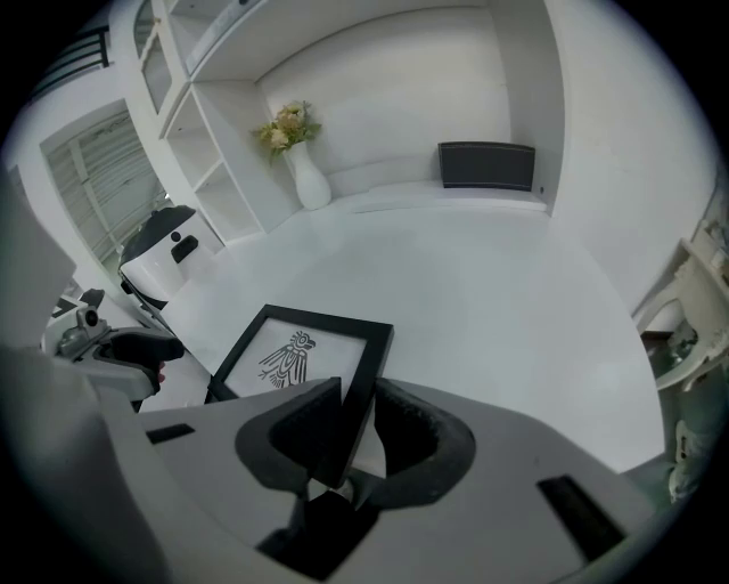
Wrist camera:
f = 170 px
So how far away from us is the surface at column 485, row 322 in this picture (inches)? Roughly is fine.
Roughly 5in

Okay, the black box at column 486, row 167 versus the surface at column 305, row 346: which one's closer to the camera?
The surface at column 305, row 346

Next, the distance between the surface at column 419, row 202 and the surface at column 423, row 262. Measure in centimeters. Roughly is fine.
Roughly 19cm

